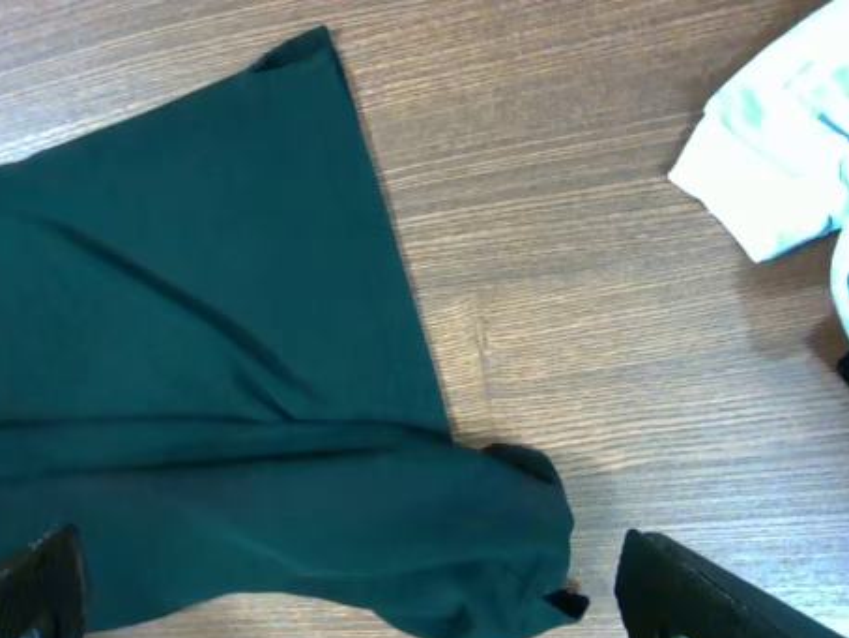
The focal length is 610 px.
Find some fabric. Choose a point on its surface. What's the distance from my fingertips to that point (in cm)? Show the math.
Where the fingertips would meet: pixel (364, 558), depth ~ 9.5 cm
Fabric: pixel (100, 345), depth ~ 35.1 cm
Ahead = object depth - fingertip depth = 35.1 - 9.5 = 25.6 cm
Right of the fingertips ~ -15.4 cm
Down from the fingertips ~ -2.9 cm
Total distance = sqrt(ahead**2 + right**2 + down**2) = sqrt(25.6**2 + (-15.4)**2 + (-2.9)**2) = 30.0 cm
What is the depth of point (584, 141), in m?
0.30
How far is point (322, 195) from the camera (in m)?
0.32
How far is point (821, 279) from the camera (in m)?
0.28
